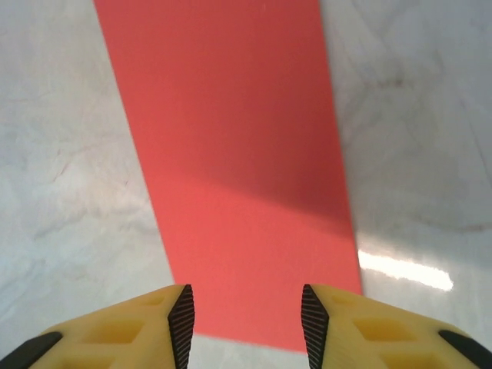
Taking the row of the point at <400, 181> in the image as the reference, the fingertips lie below it.
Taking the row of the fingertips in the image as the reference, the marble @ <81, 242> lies above it.
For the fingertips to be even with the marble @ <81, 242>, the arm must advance 82 mm.
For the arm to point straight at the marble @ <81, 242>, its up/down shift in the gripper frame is 40 mm down.
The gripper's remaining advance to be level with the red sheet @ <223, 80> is 57 mm.
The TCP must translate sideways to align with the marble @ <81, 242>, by 101 mm left.
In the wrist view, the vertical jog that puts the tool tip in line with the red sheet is 57 mm up.
